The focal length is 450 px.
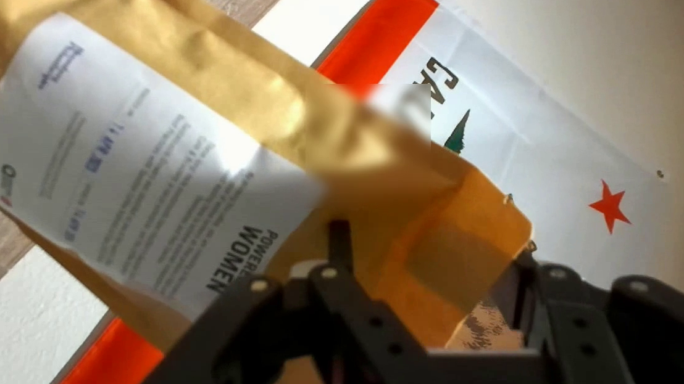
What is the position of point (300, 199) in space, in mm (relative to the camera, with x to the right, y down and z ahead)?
(-15, 3, 161)

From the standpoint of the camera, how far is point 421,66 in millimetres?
1050

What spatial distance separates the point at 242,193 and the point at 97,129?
5.2 centimetres

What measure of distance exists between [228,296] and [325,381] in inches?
1.29

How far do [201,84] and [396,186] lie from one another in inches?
3.06

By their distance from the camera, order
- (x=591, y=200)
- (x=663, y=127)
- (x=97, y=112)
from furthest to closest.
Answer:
(x=663, y=127), (x=591, y=200), (x=97, y=112)

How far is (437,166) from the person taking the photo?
6.62 inches

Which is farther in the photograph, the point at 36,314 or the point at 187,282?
the point at 36,314

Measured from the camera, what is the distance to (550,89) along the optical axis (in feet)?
3.992

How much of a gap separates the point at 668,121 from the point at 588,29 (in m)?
0.361

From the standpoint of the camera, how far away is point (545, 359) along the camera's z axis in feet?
0.308

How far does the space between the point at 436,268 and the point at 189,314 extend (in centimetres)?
9.5

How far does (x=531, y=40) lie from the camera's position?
50.23 inches

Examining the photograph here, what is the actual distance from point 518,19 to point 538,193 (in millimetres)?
559

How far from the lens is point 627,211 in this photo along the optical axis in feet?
3.700

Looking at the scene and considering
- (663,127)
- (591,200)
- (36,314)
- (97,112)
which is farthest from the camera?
(663,127)

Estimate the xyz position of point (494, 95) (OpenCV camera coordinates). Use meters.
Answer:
(0.368, -0.233, 1.106)

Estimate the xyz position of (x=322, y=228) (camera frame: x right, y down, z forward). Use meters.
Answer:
(-0.007, 0.013, 0.166)

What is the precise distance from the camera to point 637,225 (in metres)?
1.122

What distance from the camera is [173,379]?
84 millimetres

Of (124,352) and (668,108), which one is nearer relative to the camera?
(124,352)

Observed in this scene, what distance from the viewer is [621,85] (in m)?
1.352

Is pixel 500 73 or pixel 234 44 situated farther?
pixel 500 73
